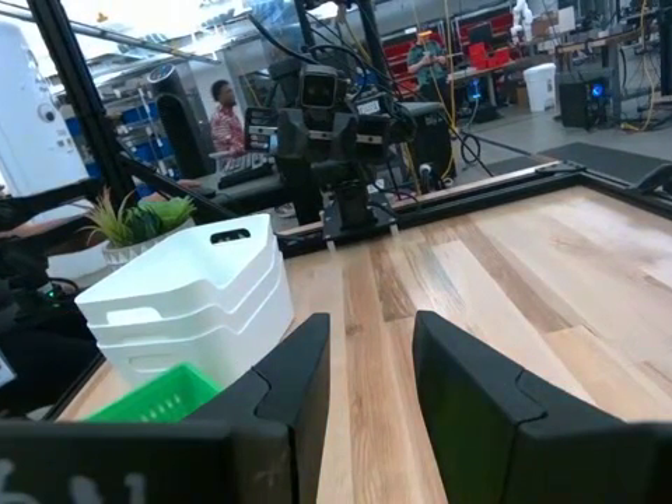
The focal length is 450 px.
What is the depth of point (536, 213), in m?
0.680
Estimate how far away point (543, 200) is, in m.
0.723
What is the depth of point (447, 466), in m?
0.081
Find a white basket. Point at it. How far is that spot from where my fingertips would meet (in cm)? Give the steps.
Where the fingertips would meet: pixel (370, 329), depth ≈ 10.9 cm
White basket: pixel (230, 349), depth ≈ 43.9 cm
Ahead = object depth - fingertip depth = 43.9 - 10.9 = 33.0 cm
Right of the fingertips ≈ -10.6 cm
Down from the fingertips ≈ 7.6 cm
Straight-line distance = √(ahead² + right² + down²) = √(33.0² + (-10.6)² + 7.6²) = 35.5 cm
